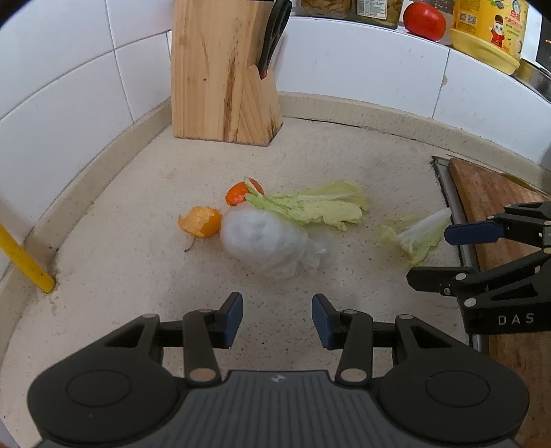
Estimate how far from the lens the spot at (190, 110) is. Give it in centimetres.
Approximately 30.0 cm
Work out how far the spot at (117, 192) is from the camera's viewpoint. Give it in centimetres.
Approximately 27.3 cm
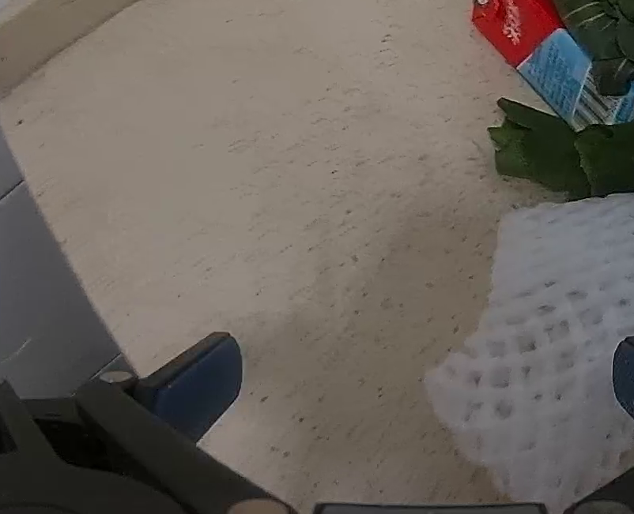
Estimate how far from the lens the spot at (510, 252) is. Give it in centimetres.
Approximately 16.9 cm
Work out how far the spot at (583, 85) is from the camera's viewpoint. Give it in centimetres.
Approximately 20.4 cm
